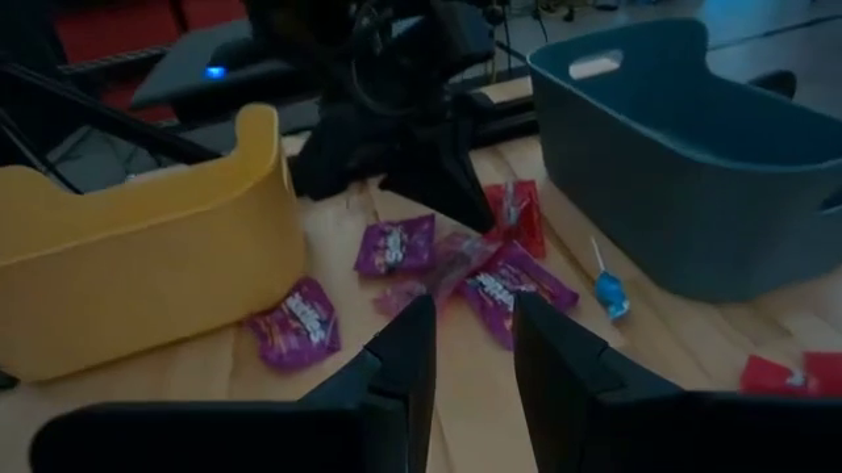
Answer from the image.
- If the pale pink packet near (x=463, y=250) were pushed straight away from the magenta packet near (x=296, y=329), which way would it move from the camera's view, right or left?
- Right.
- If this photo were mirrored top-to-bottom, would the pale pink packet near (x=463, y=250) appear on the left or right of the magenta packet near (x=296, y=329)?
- Right.
